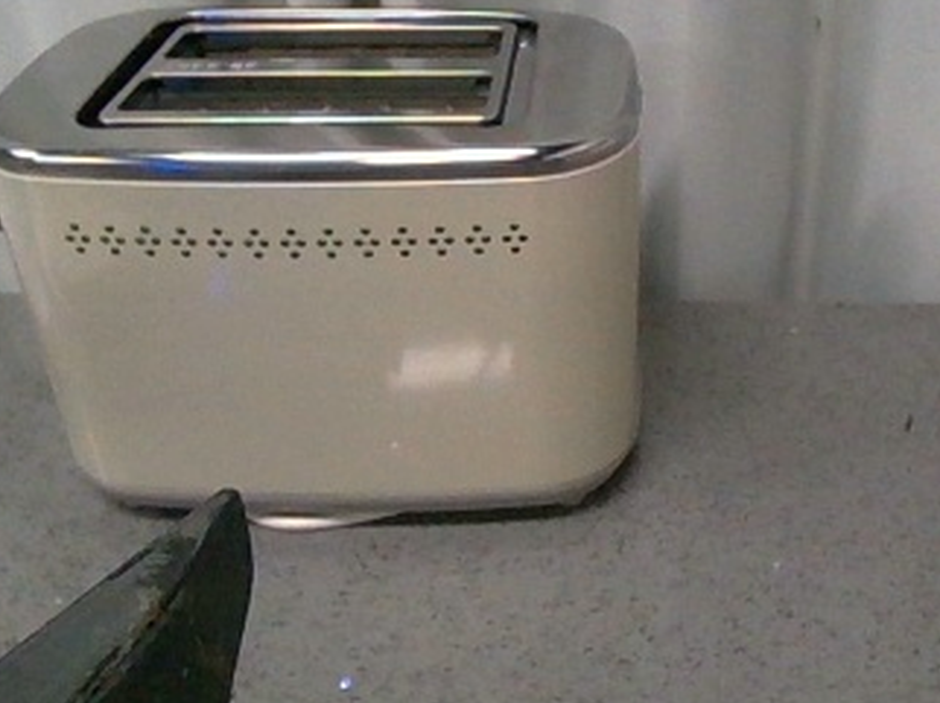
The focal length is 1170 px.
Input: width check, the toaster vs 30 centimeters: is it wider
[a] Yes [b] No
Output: b
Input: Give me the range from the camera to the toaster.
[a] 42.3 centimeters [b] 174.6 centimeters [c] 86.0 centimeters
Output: a
